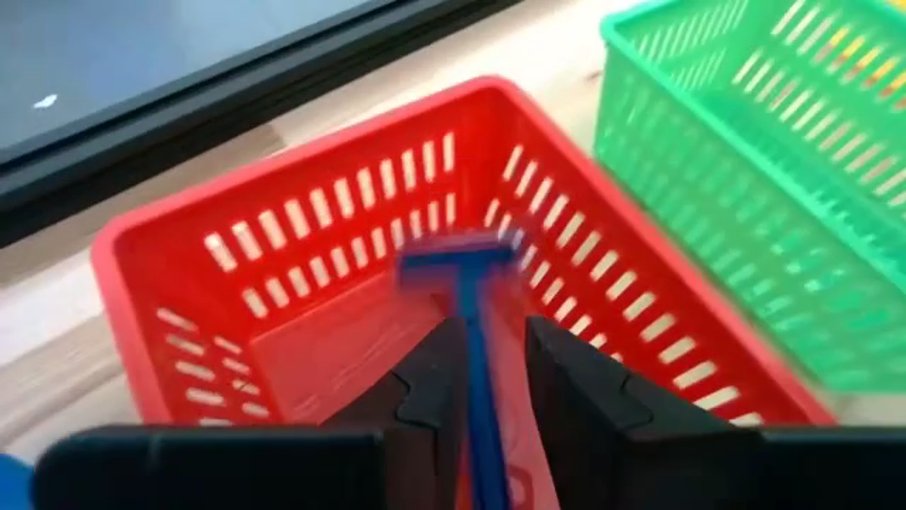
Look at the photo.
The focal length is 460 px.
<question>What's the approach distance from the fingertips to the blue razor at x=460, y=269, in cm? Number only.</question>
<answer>4.1</answer>
